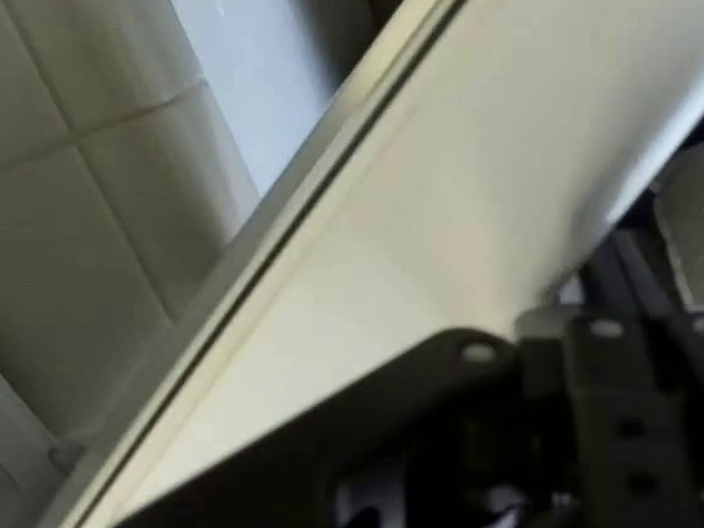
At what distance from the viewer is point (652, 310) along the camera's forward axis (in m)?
0.136

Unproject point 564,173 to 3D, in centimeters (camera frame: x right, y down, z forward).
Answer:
(3.6, -1.5, 15.0)

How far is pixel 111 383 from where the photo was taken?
1.684ft

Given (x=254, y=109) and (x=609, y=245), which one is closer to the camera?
(x=609, y=245)

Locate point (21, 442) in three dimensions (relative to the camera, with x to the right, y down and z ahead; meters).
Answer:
(-0.165, 0.089, 0.485)

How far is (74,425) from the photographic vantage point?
52.1 cm

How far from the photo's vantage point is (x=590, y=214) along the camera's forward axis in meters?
0.153

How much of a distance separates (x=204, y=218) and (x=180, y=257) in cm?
2.6

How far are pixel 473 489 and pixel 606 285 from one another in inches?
1.64

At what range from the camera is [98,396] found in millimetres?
516

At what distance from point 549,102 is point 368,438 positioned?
0.069m

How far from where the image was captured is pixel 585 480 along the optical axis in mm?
90

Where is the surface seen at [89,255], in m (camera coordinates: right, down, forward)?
(-0.135, -0.005, 0.487)

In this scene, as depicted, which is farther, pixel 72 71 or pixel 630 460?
pixel 72 71

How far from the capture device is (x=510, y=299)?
159mm

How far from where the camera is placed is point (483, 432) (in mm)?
119

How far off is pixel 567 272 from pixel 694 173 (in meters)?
0.781

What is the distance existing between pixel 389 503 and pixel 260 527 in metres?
0.020

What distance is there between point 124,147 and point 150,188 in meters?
0.024

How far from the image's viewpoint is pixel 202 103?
467 millimetres

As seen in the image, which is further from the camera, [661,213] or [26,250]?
[661,213]

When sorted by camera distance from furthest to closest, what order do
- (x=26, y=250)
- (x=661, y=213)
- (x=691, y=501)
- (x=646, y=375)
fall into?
1. (x=661, y=213)
2. (x=26, y=250)
3. (x=646, y=375)
4. (x=691, y=501)

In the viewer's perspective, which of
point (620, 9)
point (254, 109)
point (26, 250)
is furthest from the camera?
point (254, 109)
